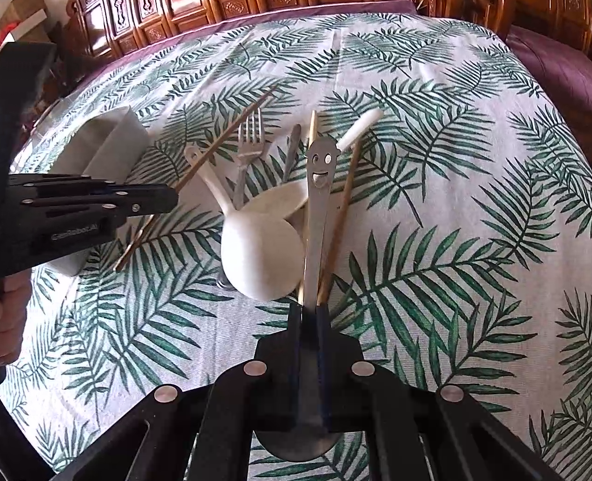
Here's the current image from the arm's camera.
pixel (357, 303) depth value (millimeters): 169
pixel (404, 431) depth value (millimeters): 54
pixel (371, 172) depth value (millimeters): 217
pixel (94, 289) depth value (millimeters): 217
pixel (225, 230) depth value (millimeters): 192
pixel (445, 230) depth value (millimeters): 180
